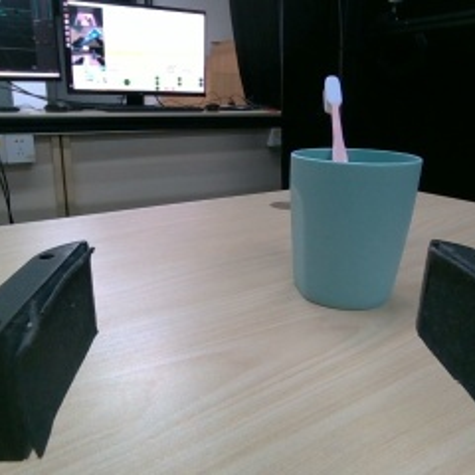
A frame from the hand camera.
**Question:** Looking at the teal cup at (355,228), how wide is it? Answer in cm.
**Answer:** 7.6 cm

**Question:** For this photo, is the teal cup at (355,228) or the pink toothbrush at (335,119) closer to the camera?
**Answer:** The teal cup

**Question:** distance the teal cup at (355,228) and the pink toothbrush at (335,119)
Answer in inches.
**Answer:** 4.5 in

